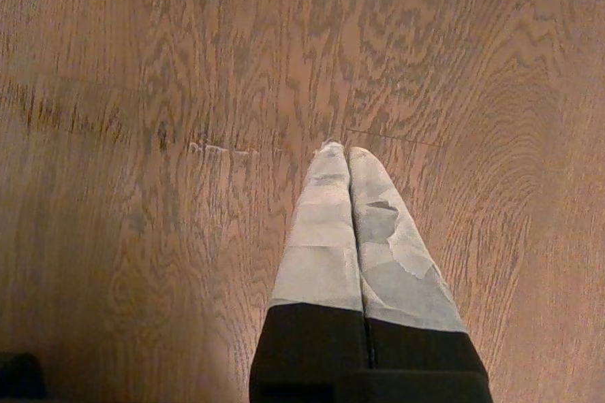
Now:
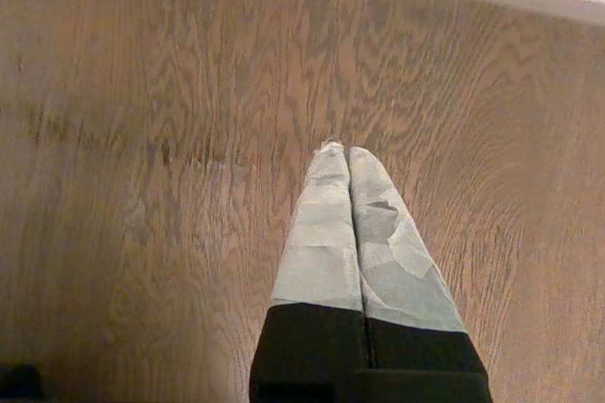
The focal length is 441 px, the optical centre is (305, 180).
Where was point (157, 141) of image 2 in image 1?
[154, 126]
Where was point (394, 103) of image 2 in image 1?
[400, 85]
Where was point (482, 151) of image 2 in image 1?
[491, 136]
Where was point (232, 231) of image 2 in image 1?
[232, 218]
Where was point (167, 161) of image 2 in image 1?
[164, 146]
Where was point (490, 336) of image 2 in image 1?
[494, 325]
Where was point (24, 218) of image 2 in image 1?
[19, 205]
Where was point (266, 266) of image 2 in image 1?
[267, 254]
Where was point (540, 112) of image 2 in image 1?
[553, 95]
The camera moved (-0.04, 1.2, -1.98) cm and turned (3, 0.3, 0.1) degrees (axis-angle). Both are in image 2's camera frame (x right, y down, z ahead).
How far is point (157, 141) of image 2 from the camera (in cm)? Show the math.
Same point in image 1: (154, 126)
Lens distortion: small
With the camera's turn undone = (154, 126) rotated by (-3, -0.3, -0.1) degrees = (152, 149)
Parallax in y = 149 - 141 = 8 px, too small to triangulate
Estimated depth ≈ 58.8 cm
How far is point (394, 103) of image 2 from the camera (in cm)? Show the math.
Same point in image 1: (400, 85)
Lens distortion: small
With the camera's turn undone = (400, 85) rotated by (-3, -0.3, -0.1) degrees = (397, 109)
Parallax in y = 109 - 103 = 6 px, too small to triangulate
Estimated depth ≈ 60.2 cm
